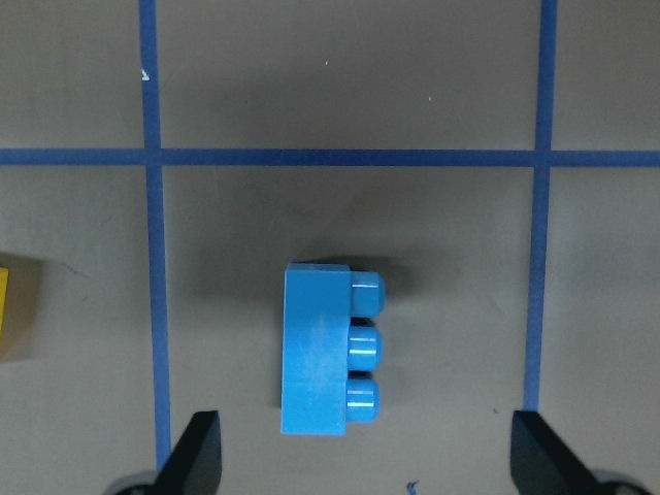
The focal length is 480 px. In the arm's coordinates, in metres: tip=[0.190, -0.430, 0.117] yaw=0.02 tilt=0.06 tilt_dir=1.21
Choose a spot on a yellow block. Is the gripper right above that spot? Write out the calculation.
Yellow block: pixel (3, 270)
Where the gripper would land: (352, 340)
Error right in the image ≈ -0.208 m
Error up in the image ≈ 0.042 m
Image right, in the arm's axes = (cos(yaw), sin(yaw)) = (cos(0.02), sin(0.02)) = (1.000, 0.020)
Image up, in the arm's axes = (-sin(yaw), cos(yaw)) = (-0.020, 1.000)
Move = error right × image right + error up × image up = -0.208 × (1.000, 0.020) + 0.042 × (-0.020, 1.000) = (-0.209, 0.038) m
Target = tip + move = (0.190, -0.430) + (-0.209, 0.038) = (-0.019, -0.392) m
Distance to move = √((-0.209)² + 0.038²) = 0.212 m
Lined up (within 0.02 m)? 0.212 ≥ 0.02, so no
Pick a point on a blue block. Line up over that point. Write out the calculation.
Blue block: pixel (324, 348)
Where the gripper would land: (352, 340)
Error right in the image ≈ -0.016 m
Error up in the image ≈ -0.004 m
Image right, in the arm's axes = (cos(yaw), sin(yaw)) = (cos(0.02), sin(0.02)) = (1.000, 0.020)
Image up, in the arm's axes = (-sin(yaw), cos(yaw)) = (-0.020, 1.000)
Move = error right × image right + error up × image up = -0.016 × (1.000, 0.020) + (-0.004) × (-0.020, 1.000) = (-0.016, -0.004) m
Target = tip + move = (0.190, -0.430) + (-0.016, -0.004) = (0.174, -0.434) m
Distance to move = √((-0.016)² + (-0.004)²) = 0.016 m
Already lined up (within 0.02 m)? 0.016 < 0.02, so yes
